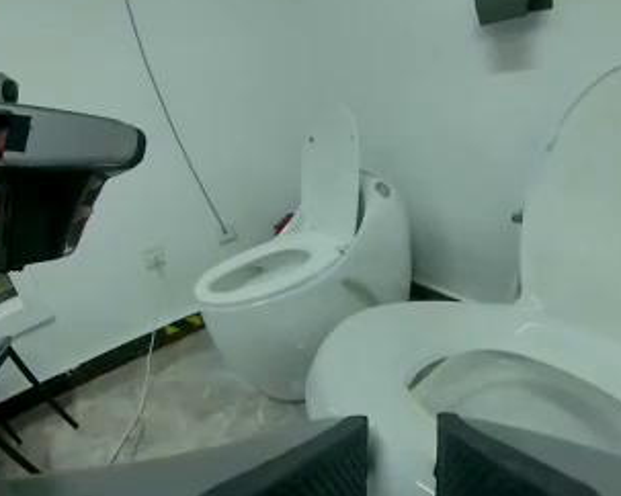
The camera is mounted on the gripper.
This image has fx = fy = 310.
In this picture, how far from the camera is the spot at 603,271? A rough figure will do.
31 centimeters
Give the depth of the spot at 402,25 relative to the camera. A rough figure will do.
88 centimeters
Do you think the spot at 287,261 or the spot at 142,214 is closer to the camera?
the spot at 287,261
